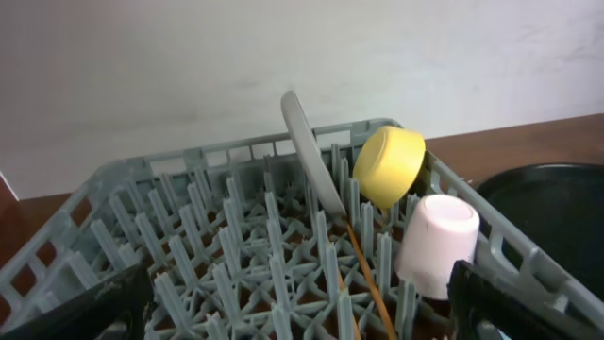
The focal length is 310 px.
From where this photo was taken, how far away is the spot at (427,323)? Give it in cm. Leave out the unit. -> 30.0
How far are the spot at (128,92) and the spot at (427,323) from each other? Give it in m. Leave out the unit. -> 0.591
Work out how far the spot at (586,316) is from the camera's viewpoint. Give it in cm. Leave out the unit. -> 21.3
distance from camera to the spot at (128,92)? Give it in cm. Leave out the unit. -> 55.9
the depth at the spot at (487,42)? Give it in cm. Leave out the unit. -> 57.9
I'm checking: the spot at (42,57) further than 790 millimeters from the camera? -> no
